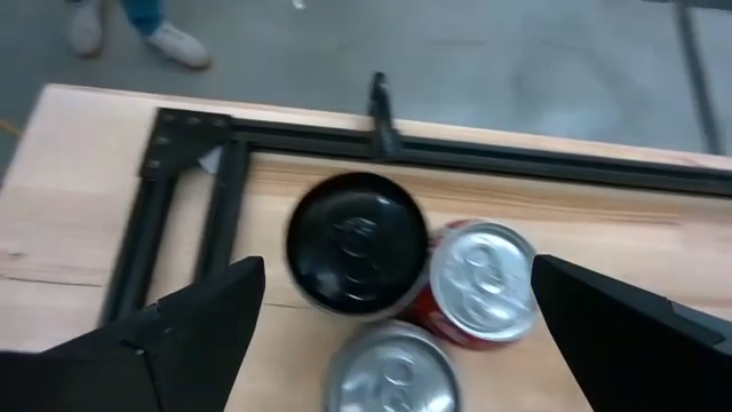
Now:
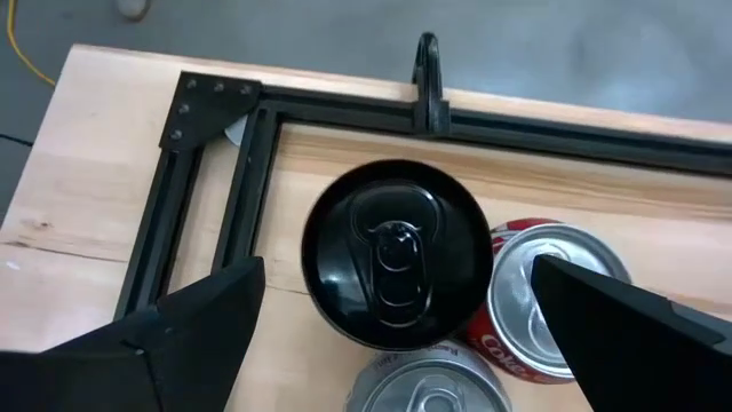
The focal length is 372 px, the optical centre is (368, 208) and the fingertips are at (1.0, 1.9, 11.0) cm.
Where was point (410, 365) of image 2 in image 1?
[375, 340]
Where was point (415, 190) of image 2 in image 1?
[372, 196]
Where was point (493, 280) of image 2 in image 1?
[434, 266]
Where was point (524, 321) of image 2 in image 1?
[461, 297]
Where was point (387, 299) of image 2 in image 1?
[352, 277]
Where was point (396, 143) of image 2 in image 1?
[354, 167]
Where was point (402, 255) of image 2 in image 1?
[363, 244]
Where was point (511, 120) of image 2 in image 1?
[456, 145]
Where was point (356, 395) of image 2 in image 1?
[331, 372]
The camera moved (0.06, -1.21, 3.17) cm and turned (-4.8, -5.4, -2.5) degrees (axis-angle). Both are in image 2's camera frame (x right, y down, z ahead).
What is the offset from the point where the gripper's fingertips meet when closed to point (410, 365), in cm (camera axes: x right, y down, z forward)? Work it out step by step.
Same point in image 1: (375, 340)
Lens distortion: small
Without the rotation = (375, 340) rotated by (4.8, 5.4, 2.5) degrees = (405, 307)
Parallax in y = 307 - 365 = -58 px
Pixels from centre = 307 - 208 = 99 px
Depth = (focal length * move down - pixels from centre * move ahead) / parallax = (372 * (-1.21) - 99 * 3.17) / (-58) = (-450.12 - 313.83) / (-58) = -763.95 / (-58) = 13.2 cm
Right of the camera = (x - centre x) * depth / focal length = (410 - 368) * 13.2 / 372 = 1.5 cm
Down from the camera = (y - centre y) * depth / focal length = (365 - 208) * 13.2 / 372 = 5.6 cm
Offset = (right, down, depth) - fingertips = (1.5, 5.6, 13.2) - (1.0, 1.9, 11.0) = (0.5, 3.7, 2.2) cm
Between the fingers? no
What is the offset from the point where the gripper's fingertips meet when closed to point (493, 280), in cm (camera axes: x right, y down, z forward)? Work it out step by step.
Same point in image 1: (434, 266)
Lens distortion: small
Without the rotation = (434, 266) rotated by (4.8, 5.4, 2.5) degrees = (468, 239)
Parallax in y = 239 - 280 = -41 px
Pixels from centre = 239 - 208 = 31 px
Depth = (focal length * move down - pixels from centre * move ahead) / parallax = (372 * (-1.21) - 31 * 3.17) / (-41) = (-450.12 - 98.27) / (-41) = -548.39 / (-41) = 13.4 cm
Right of the camera = (x - centre x) * depth / focal length = (493 - 368) * 13.4 / 372 = 4.5 cm
Down from the camera = (y - centre y) * depth / focal length = (280 - 208) * 13.4 / 372 = 2.6 cm
Offset = (right, down, depth) - fingertips = (4.5, 2.6, 13.4) - (1.0, 1.9, 11.0) = (3.5, 0.7, 2.4) cm
Between the fingers? no
